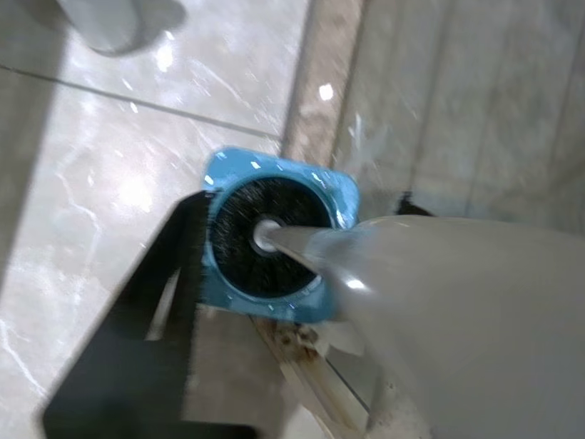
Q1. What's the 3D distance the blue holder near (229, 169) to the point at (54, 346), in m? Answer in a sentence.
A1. The direct distance between the blue holder near (229, 169) and the point at (54, 346) works out to 0.281 m.

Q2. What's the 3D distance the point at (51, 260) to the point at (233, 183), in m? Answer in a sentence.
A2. The direct distance between the point at (51, 260) and the point at (233, 183) works out to 0.244 m.

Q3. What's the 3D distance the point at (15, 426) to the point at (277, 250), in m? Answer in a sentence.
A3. The direct distance between the point at (15, 426) and the point at (277, 250) works out to 0.335 m.

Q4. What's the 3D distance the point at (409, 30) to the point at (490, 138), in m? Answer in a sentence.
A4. The direct distance between the point at (409, 30) and the point at (490, 138) works out to 0.141 m.

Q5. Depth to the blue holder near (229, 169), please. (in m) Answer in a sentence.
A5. The blue holder near (229, 169) sits 0.287 m from the camera.

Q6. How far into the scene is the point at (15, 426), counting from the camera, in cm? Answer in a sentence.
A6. The range from the camera to the point at (15, 426) is 41.8 cm.

